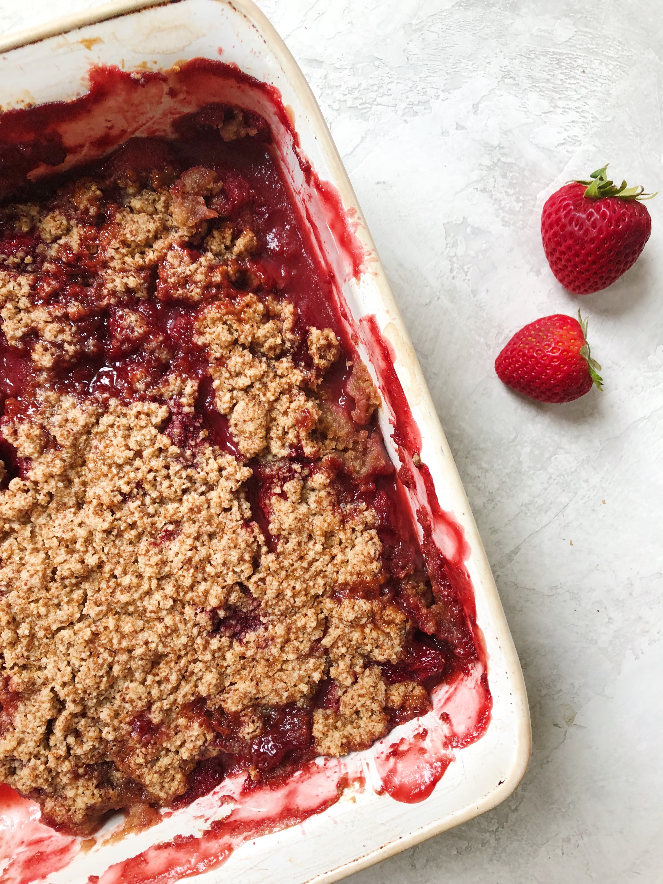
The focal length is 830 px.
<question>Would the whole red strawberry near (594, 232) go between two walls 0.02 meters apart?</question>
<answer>No</answer>
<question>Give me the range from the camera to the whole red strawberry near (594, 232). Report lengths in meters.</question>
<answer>Around 0.269 meters</answer>
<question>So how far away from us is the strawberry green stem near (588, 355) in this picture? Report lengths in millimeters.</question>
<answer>Around 278 millimeters</answer>
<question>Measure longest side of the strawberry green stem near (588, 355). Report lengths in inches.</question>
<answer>Around 1.1 inches</answer>
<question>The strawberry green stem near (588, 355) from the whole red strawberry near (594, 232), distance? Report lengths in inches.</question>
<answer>Around 1.6 inches</answer>
